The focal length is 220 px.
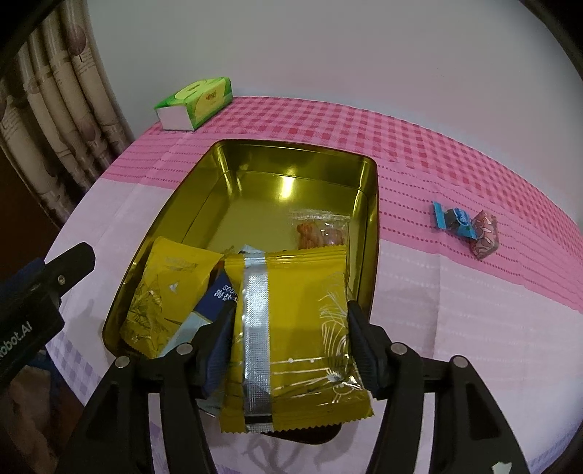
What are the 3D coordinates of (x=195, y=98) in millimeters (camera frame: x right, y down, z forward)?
(-165, -258, 302)

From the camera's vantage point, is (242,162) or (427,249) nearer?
(427,249)

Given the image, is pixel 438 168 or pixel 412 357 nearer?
pixel 412 357

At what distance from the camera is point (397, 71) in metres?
0.271

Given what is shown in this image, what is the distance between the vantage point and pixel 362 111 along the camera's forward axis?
353mm

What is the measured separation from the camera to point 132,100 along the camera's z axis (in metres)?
0.474

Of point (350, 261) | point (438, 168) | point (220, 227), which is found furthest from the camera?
point (438, 168)

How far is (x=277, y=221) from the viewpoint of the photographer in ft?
0.722

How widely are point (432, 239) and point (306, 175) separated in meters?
0.155

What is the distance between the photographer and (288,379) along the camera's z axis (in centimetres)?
8.4

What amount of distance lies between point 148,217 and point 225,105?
0.962 feet

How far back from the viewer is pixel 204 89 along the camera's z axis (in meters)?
0.316

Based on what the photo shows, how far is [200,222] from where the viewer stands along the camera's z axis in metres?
0.222

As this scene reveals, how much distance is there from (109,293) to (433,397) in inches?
12.94

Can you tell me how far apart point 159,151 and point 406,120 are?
1.503 ft

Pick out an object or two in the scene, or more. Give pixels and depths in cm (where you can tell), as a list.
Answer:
- yellow snack packet [291, 327]: 9.8 cm
- small clear bag [318, 233]
- dark blue cracker packet [218, 295]: 13.2 cm
- pink tabletop [437, 291]: 17.5 cm
- gold tin [370, 233]

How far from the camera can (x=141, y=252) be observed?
154mm

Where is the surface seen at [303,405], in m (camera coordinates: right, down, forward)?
(0.005, 0.066, 0.077)
